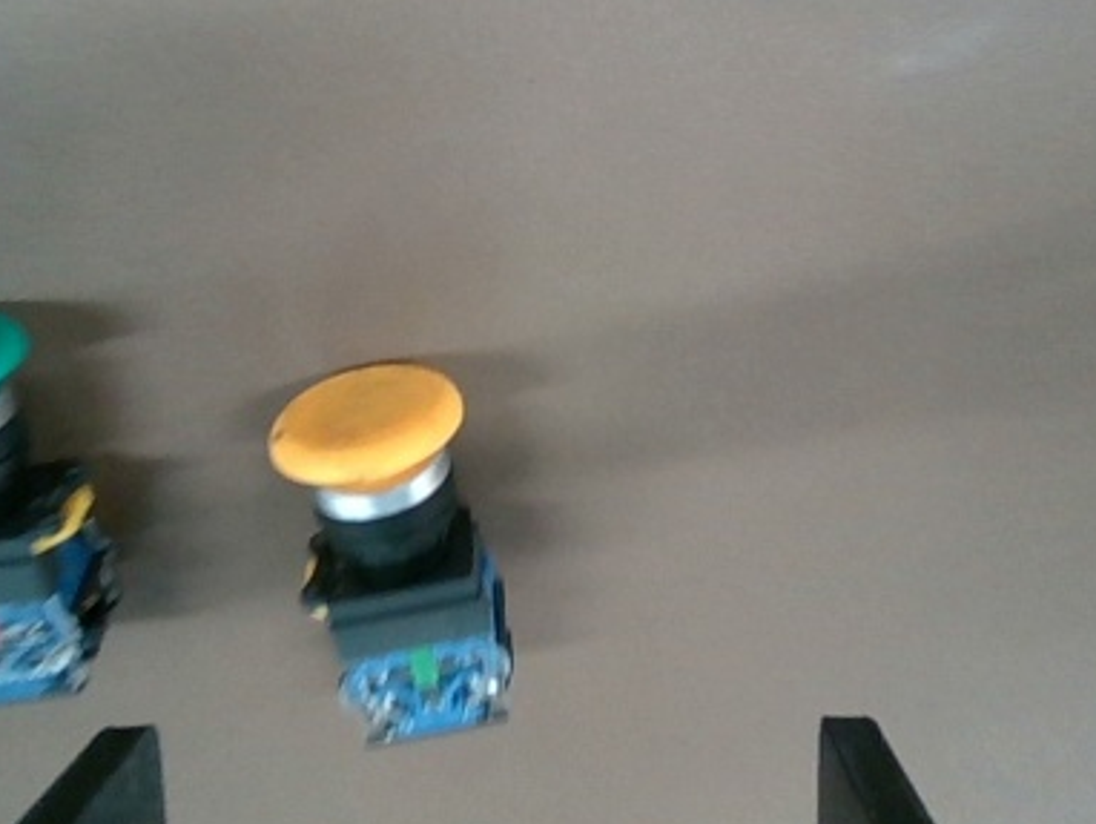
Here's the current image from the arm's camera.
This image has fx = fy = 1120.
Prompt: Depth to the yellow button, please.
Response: 21.7 centimetres.

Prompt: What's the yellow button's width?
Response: 3.8 centimetres.

